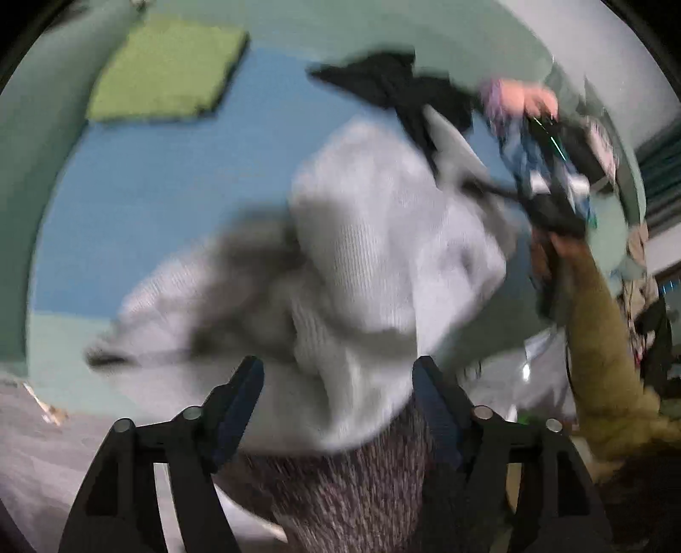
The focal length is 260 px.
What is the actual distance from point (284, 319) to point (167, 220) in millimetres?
187

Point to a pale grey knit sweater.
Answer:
(382, 238)

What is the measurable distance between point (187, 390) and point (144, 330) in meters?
0.076

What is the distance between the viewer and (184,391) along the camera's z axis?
0.696 ft

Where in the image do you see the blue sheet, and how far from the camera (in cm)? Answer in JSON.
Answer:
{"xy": [140, 178], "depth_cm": 25.3}

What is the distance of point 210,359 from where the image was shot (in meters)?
0.232

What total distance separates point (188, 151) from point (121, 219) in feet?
0.432

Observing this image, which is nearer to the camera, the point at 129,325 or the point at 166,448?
the point at 166,448

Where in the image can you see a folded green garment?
[166, 68]

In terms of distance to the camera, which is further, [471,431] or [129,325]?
[129,325]

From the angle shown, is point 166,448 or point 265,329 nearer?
point 166,448

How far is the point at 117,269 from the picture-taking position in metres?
0.222

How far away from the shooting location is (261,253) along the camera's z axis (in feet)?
0.891

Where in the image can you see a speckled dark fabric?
[353,480]

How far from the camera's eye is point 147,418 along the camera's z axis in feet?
0.626

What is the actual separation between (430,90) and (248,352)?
565 millimetres

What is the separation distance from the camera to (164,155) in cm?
26.9

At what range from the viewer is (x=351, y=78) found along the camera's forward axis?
14.93 inches

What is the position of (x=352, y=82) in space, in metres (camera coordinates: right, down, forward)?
(0.027, -0.397, 0.381)

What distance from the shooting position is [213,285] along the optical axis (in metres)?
0.246

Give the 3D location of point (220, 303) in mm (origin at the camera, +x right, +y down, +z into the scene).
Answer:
(-119, 11, 246)
